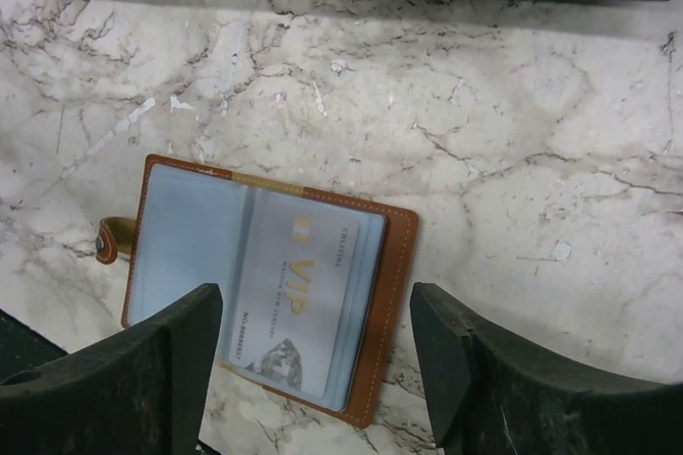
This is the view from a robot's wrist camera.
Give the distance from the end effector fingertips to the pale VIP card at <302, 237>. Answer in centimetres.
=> From the end effector fingertips to the pale VIP card at <302, 237> it is 6.2 centimetres.
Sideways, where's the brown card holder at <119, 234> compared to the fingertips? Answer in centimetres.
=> To line the gripper up with the brown card holder at <119, 234>, it needs to move 11.6 centimetres to the left.
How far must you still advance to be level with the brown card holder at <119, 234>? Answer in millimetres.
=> The gripper's remaining advance to be level with the brown card holder at <119, 234> is 82 millimetres.
